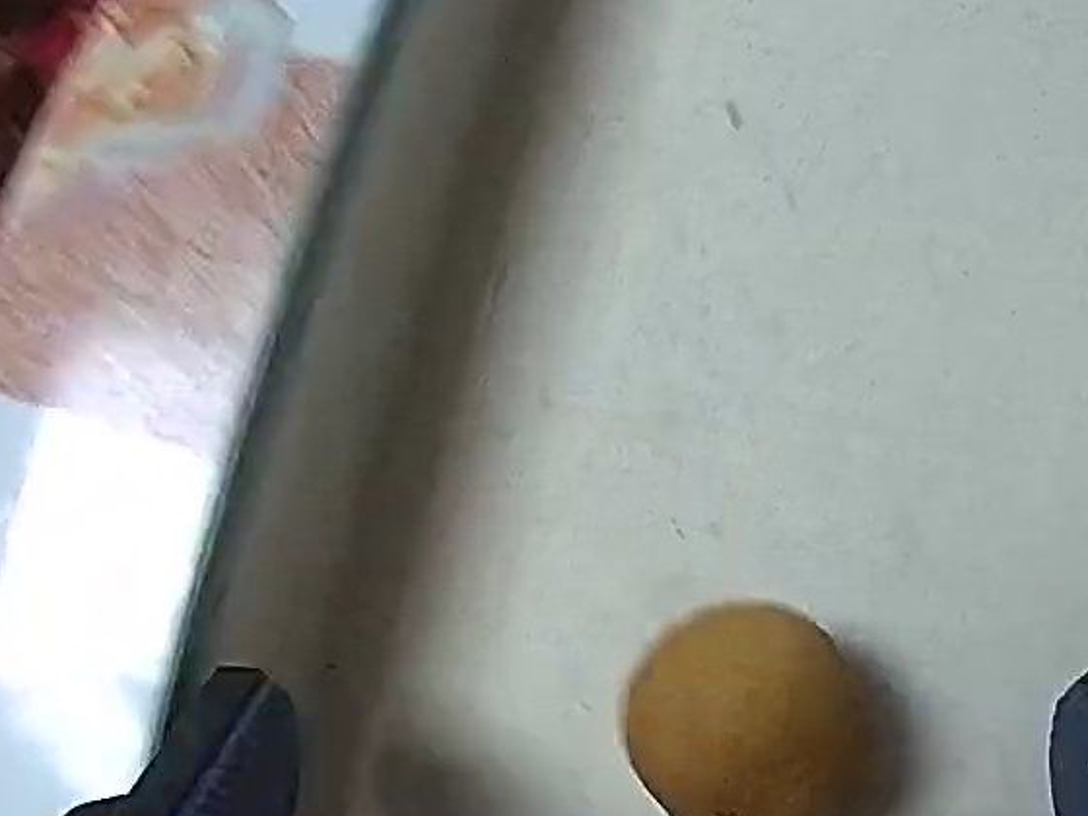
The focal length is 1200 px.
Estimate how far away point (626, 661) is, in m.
0.140
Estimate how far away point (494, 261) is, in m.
0.158
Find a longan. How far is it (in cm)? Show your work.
Pixel: (754, 733)
Edge pixels: (669, 815), (838, 646)
Apparent size = sqrt((838 - 669)^2 + (815 - 646)^2) = 239 px
Real size ≈ 2.4 cm
Depth = focal length * real size / apparent size = 1200 * 2.4 / 239 = 12.1 cm
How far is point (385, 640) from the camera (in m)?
0.143
